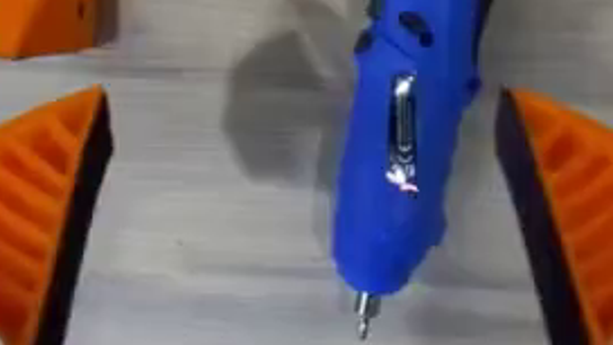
how far away is the spot at pixel (x=129, y=57) from the camera in this shot
Give it in centimetres.
=> 38.0 centimetres.
Guess how far the spot at pixel (x=197, y=276) is from the lens. Give it in centimetres.
=> 39.9 centimetres.
The spot at pixel (x=116, y=163) — depth? Give it in centimetres.
=> 39.0 centimetres.
Estimate the camera's range to the spot at pixel (x=129, y=292). Give it in centimetres.
=> 40.2 centimetres.
What is the distance between the camera and the spot at pixel (x=255, y=37)? Give it in centimetres.
=> 37.5 centimetres.
Find the depth of the spot at pixel (x=463, y=19). Give it in centimetres.
=> 33.3 centimetres.
the camera and the spot at pixel (x=258, y=172) less than 20 centimetres apart? (Y/N)
=> N.
